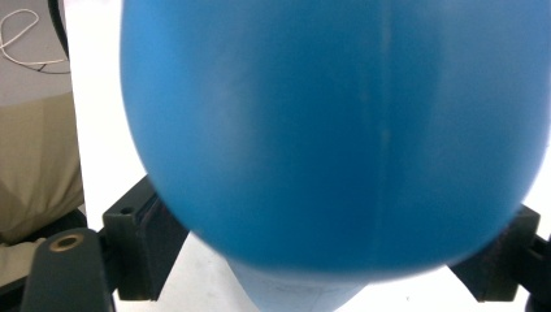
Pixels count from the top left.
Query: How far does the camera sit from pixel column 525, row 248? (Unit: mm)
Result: 68 mm
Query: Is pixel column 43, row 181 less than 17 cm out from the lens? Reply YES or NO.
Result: NO
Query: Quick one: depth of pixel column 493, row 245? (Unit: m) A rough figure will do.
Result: 0.07 m
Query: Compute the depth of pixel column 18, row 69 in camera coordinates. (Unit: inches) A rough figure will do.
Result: 49 in
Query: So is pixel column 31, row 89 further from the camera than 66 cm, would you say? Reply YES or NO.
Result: YES
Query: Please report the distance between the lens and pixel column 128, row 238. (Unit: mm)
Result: 67 mm
